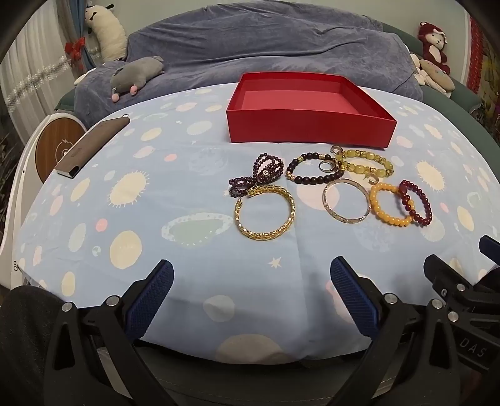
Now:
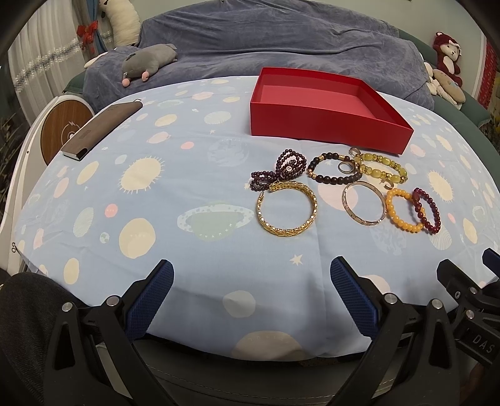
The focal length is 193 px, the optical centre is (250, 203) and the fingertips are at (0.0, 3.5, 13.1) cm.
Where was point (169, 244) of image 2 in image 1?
[155, 253]
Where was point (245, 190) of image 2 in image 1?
[224, 197]
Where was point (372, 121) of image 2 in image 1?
[355, 117]
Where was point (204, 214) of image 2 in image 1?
[185, 223]
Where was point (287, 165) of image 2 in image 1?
[264, 169]
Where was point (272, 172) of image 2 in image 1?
[249, 178]
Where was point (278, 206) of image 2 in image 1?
[256, 210]
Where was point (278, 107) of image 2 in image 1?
[256, 113]
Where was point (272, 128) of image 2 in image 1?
[251, 134]
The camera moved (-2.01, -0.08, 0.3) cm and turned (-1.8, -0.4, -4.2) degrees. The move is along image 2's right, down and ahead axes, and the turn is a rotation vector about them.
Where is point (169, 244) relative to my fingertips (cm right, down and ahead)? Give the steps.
Same point in image 1: (155, 253)
Lens distortion: too large to triangulate
Depth by eye: about 16.6 cm
Right of the camera: about -7.6 cm
Down from the camera: about 3.8 cm
From the fingertips = (right, down, depth) - fingertips = (-7.6, 3.8, 16.6) - (0.0, 3.5, 13.1) = (-7.6, 0.3, 3.5) cm
Is that point where the fingertips would close? no
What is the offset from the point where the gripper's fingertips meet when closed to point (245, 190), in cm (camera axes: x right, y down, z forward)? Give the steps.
Same point in image 1: (224, 197)
Lens distortion: small
Without the rotation = (224, 197) rotated by (1.8, 0.4, 4.2) degrees = (226, 189)
Shift in x = 226 - 245 = -19 px
Pixels from centre = 226 - 250 = -24 px
Depth = (focal length * move right - pixels from centre * move ahead) / shift = (193 * (-2.01) - (-24) * 0.3) / (-19) = (-387.93 - (-7.2)) / (-19) = -380.73 / (-19) = 20.0 cm
Right of the camera = (x - centre x) * depth / focal length = (245 - 250) * 20.0 / 193 = -0.5 cm
Down from the camera = (y - centre y) * depth / focal length = (190 - 203) * 20.0 / 193 = -1.3 cm
From the fingertips = (right, down, depth) - fingertips = (-0.5, -1.3, 20.0) - (0.0, 3.5, 13.1) = (-0.5, -4.8, 6.9) cm
Is that point where the fingertips would close? no
